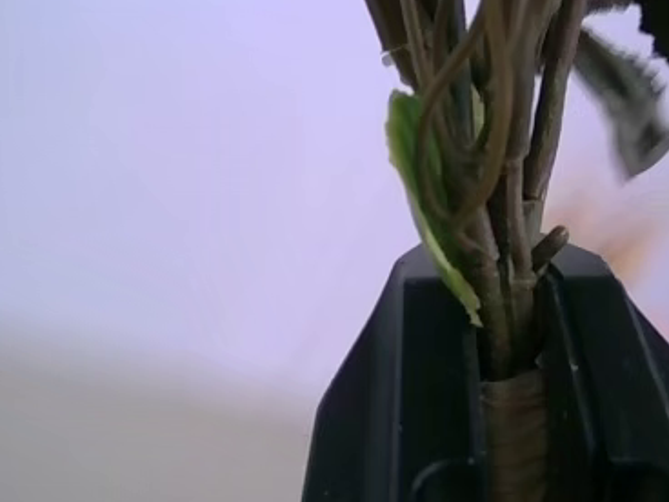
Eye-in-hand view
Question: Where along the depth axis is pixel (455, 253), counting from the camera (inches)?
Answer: 3

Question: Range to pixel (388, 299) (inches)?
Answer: 3

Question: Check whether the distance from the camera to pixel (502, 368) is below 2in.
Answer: No.

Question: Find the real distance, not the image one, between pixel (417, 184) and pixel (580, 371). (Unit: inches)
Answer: 1

